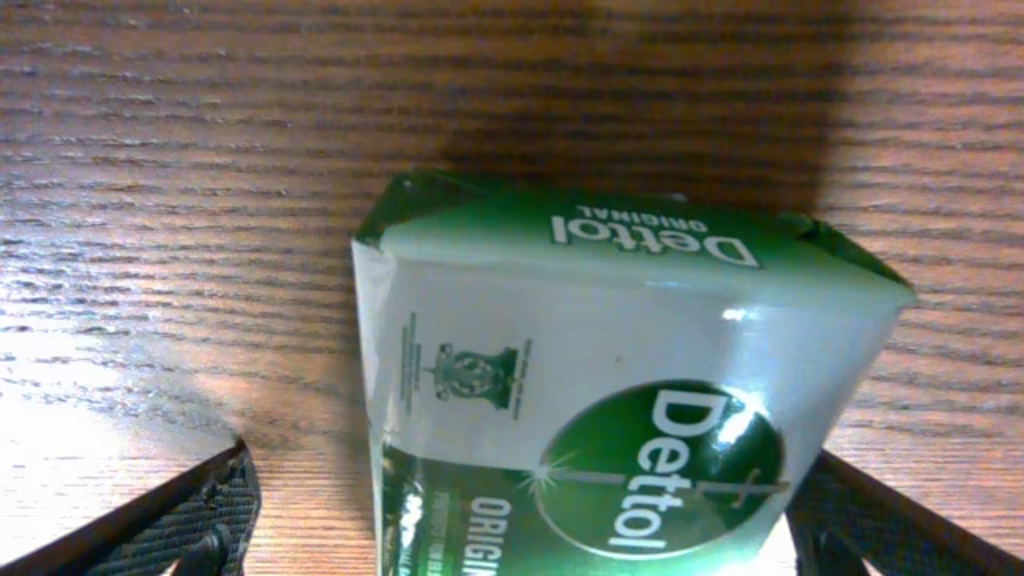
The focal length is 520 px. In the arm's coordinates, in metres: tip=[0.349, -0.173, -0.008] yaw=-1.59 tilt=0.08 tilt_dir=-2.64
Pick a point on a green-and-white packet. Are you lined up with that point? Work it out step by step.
Green-and-white packet: pixel (624, 343)
Spot straight below the gripper: (505, 464)
Offset right in the picture ≈ 0.010 m
Offset up in the picture ≈ 0.047 m
Picture right, in the arm's axes = (cos(yaw), sin(yaw)) = (cos(-1.59), sin(-1.59)) = (-0.019, -1.000)
Picture up, in the arm's axes = (-sin(yaw), cos(yaw)) = (1.000, -0.019)
Move = offset right × picture right + offset up × picture up = 0.010 × (-0.019, -1.000) + 0.047 × (1.000, -0.019) = (0.047, -0.011) m
Goal = tip + move = (0.349, -0.173) + (0.047, -0.011) = (0.396, -0.184) m
Length of the move = √(0.047² + (-0.011)²) = 0.048 m
Lined up (within 0.02 m)? 0.048 ≥ 0.02, so no
